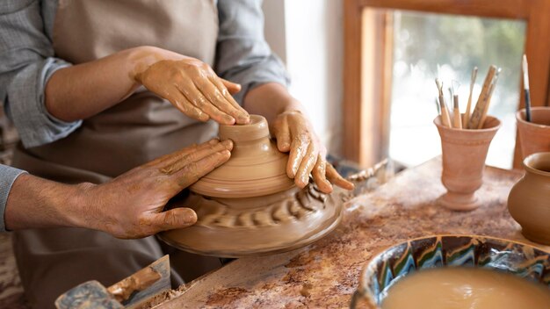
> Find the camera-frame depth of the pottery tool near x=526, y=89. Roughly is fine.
1.3 m
